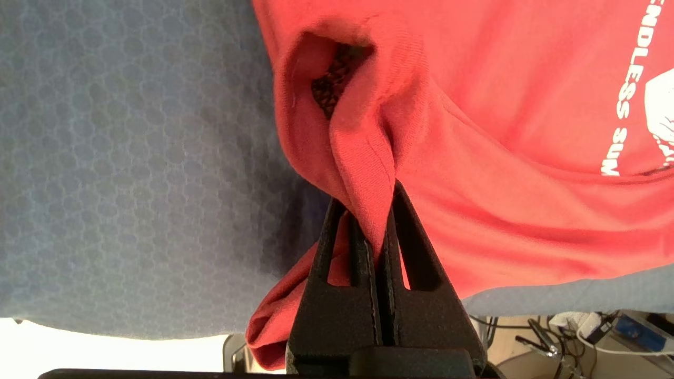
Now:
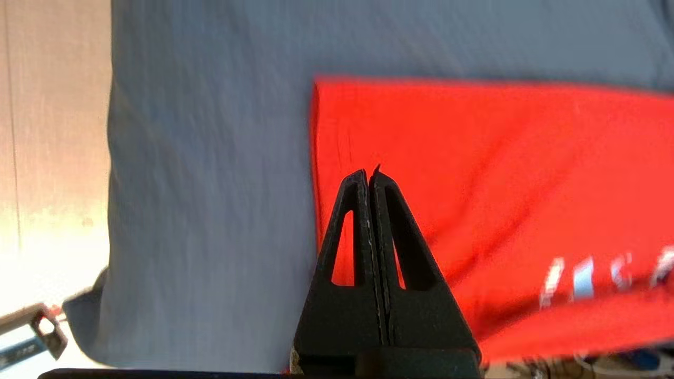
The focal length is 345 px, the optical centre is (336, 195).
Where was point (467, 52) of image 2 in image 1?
out of view
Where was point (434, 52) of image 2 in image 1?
out of view
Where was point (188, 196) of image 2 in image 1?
[61, 23]
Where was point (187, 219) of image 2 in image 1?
[64, 65]
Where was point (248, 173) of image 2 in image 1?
out of view
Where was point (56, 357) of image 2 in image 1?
[16, 321]
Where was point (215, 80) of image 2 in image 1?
out of view
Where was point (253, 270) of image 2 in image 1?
[179, 161]
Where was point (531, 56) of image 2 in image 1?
out of view
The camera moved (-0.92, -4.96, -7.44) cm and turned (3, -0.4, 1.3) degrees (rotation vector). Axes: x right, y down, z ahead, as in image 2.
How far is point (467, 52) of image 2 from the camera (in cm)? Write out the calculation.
In image 1: out of view, so can't triangulate
Depth ~ 21.1 cm
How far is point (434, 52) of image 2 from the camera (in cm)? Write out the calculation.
In image 1: out of view, so can't triangulate
Depth ~ 20.4 cm
